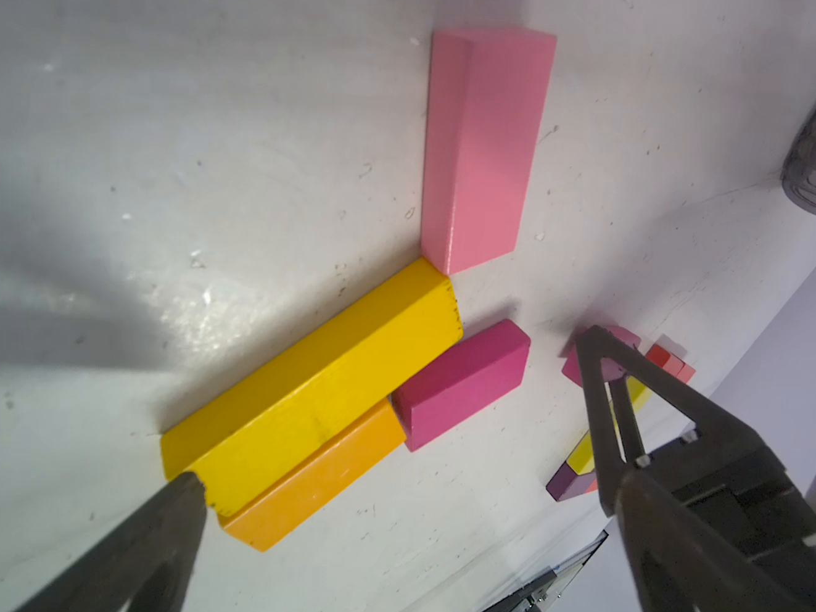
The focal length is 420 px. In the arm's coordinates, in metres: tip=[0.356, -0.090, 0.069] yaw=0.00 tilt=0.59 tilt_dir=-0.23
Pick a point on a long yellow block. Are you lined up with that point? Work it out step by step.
Long yellow block: at (263, 426)
Spot straight below the gripper: (346, 381)
Offset right in the image ≈ -0.024 m
Offset up in the image ≈ -0.002 m
Image right, in the arm's axes = (cos(yaw), sin(yaw)) = (cos(0.00), sin(0.00)) = (1.000, 0.000)
Image up, in the arm's axes = (-sin(yaw), cos(yaw)) = (0.000, 1.000)
Move = offset right · image right + offset up · image up = -0.024 · (1.000, 0.000) + (-0.002) · (0.000, 1.000) = (-0.024, -0.002) m
Goal = tip + move = (0.356, -0.090) + (-0.024, -0.002) = (0.332, -0.092) m
Length of the move = √((-0.024)² + (-0.002)²) = 0.024 m
Lined up (within 0.02 m)? 0.024 ≥ 0.02, so no
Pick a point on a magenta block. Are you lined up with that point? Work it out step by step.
Magenta block: at (571, 359)
Spot straight below the gripper: (346, 381)
Offset right in the image ≈ 0.139 m
Offset up in the image ≈ -0.084 m (measured in the arm's xy plane; from this camera angle, the point appears above the landing spot)
Image right, in the arm's axes = (cos(yaw), sin(yaw)) = (cos(0.00), sin(0.00)) = (1.000, 0.000)
Image up, in the arm's axes = (-sin(yaw), cos(yaw)) = (0.000, 1.000)
Move = offset right · image right + offset up · image up = 0.139 · (1.000, 0.000) + (-0.084) · (0.000, 1.000) = (0.139, -0.084) m
Goal = tip + move = (0.356, -0.090) + (0.139, -0.084) = (0.495, -0.174) m
Length of the move = √(0.139² + (-0.084)²) = 0.162 m
Lined up (within 0.02 m)? 0.162 ≥ 0.02, so no
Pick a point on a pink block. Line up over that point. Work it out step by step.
Pink block: at (489, 66)
Spot straight below the gripper: (346, 381)
Offset right in the image ≈ 0.042 m
Offset up in the image ≈ 0.076 m
Image right, in the arm's axes = (cos(yaw), sin(yaw)) = (cos(0.00), sin(0.00)) = (1.000, 0.000)
Image up, in the arm's axes = (-sin(yaw), cos(yaw)) = (0.000, 1.000)
Move = offset right · image right + offset up · image up = 0.042 · (1.000, 0.000) + 0.076 · (0.000, 1.000) = (0.042, 0.076) m
Goal = tip + move = (0.356, -0.090) + (0.042, 0.076) = (0.398, -0.014) m
Length of the move = √(0.042² + 0.076²) = 0.087 m
Lined up before the move (within 0.02 m)? 0.087 ≥ 0.02, so no
